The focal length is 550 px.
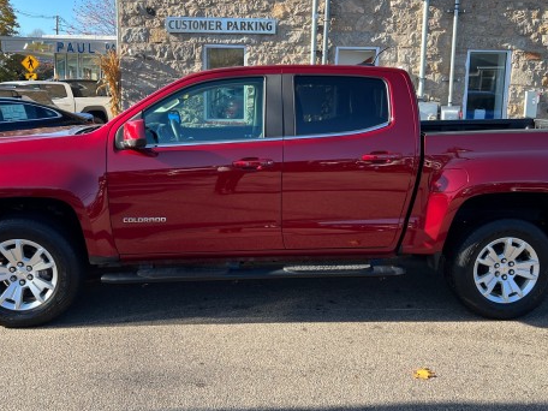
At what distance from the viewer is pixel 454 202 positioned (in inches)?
157

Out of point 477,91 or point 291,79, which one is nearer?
point 291,79

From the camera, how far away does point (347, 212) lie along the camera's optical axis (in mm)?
4018

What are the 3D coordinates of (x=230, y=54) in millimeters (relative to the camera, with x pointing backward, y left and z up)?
(-13113, 1055, 3629)

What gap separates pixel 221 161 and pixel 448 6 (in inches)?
417

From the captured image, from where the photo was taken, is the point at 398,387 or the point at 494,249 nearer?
the point at 398,387

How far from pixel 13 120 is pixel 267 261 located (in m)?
7.33

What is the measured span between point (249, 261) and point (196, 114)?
115 centimetres

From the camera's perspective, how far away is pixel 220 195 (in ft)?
12.8

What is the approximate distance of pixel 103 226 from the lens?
154 inches

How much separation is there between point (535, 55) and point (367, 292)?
410 inches

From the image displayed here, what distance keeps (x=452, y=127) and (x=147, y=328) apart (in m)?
3.22

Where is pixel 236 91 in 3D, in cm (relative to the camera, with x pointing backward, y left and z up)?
(-409, 28, 85)

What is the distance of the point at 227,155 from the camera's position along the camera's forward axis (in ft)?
12.7

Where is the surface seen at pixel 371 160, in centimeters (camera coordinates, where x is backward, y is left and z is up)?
(-393, -70, 32)

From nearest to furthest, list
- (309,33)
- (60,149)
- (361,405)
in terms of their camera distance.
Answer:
1. (361,405)
2. (60,149)
3. (309,33)

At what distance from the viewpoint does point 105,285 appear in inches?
196

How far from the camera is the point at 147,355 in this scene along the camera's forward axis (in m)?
3.63

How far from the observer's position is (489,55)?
42.3 feet

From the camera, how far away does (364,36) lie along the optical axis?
12.8 meters

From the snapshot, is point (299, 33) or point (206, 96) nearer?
point (206, 96)

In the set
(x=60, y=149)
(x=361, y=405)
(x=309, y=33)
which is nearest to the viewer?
(x=361, y=405)

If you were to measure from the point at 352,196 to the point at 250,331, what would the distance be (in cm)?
121
